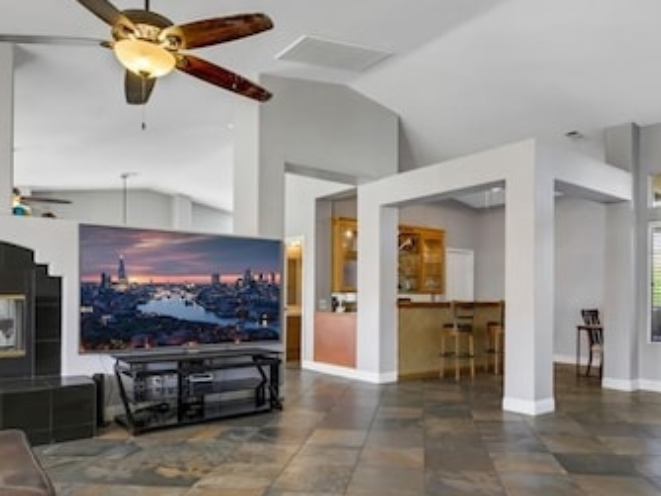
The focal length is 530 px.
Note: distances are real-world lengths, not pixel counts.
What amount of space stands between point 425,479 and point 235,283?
10.2 ft

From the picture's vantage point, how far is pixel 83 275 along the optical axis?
488cm

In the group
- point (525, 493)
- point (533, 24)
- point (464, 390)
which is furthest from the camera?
point (464, 390)

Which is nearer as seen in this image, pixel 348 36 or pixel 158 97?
pixel 348 36

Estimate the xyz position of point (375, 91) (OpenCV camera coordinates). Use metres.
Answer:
(0.62, -1.95, 6.84)

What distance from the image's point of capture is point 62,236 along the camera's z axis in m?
4.83

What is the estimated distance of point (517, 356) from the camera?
487cm

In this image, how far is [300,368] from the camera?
7.82 metres

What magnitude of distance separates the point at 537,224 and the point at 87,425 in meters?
4.21

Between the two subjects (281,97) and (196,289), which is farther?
(281,97)

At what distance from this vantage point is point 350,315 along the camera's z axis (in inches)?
280

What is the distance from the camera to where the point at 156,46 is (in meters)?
3.20

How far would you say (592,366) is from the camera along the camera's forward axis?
25.2ft

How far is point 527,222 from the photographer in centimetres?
483

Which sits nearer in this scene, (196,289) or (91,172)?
(196,289)

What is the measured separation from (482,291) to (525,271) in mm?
5413

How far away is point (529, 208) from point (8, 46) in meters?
4.78

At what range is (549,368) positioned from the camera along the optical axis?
482cm

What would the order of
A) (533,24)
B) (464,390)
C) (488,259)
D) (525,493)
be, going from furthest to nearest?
(488,259) → (464,390) → (533,24) → (525,493)

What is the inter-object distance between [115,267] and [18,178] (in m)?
6.57

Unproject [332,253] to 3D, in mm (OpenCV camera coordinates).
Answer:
(77, 120, 8286)

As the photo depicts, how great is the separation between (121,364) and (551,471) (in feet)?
12.0

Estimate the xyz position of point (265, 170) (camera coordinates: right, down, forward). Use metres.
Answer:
(-0.69, -0.84, 6.12)
